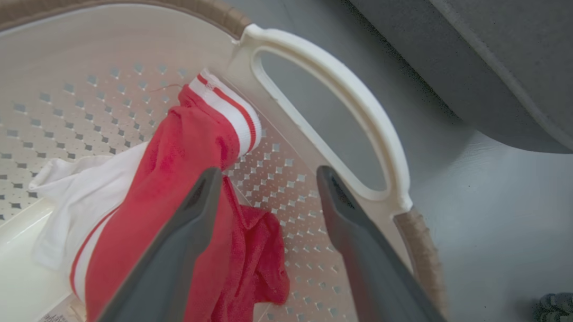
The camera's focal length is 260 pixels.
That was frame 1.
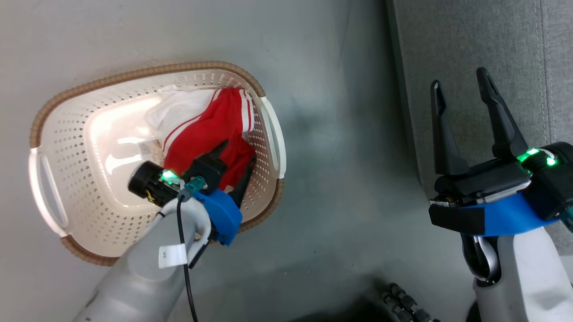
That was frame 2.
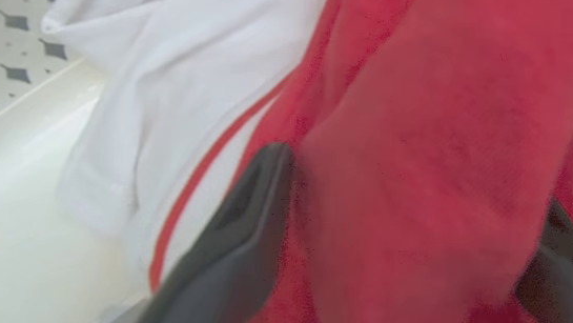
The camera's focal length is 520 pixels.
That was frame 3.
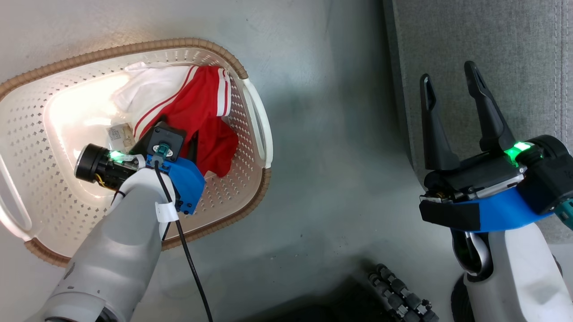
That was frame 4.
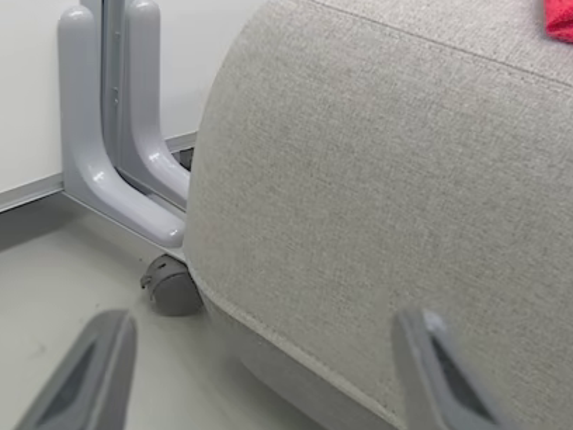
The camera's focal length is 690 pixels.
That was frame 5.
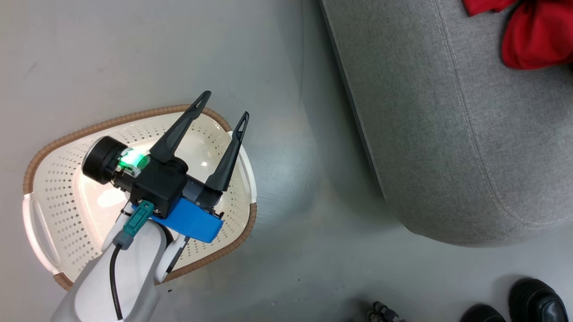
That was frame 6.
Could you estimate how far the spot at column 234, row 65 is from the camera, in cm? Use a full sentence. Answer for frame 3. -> From where the picture was taken, the spot at column 234, row 65 is about 15.9cm away.
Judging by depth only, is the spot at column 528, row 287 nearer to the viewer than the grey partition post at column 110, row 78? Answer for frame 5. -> yep
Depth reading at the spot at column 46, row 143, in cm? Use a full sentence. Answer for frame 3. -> In camera coordinates, the spot at column 46, row 143 has a depth of 19.3cm.
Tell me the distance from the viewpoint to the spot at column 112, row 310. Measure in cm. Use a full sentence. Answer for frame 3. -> The camera is separated from the spot at column 112, row 310 by 19.2cm.
